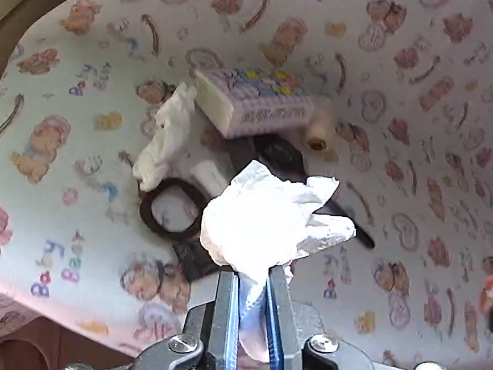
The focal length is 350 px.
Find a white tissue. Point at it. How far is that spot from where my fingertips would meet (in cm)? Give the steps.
Where the fingertips would meet: pixel (247, 275), depth ≈ 13.1 cm
White tissue: pixel (173, 116), depth ≈ 19.2 cm
Forward = object depth − fingertip depth = 19.2 − 13.1 = 6.1 cm
Right of the fingertips ≈ -4.2 cm
Down from the fingertips ≈ -7.3 cm
Straight-line distance = √(forward² + right² + down²) = √(6.1² + (-4.2)² + (-7.3)²) = 10.4 cm
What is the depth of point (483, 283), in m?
0.287
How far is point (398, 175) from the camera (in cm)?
30.6
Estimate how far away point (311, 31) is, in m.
0.272
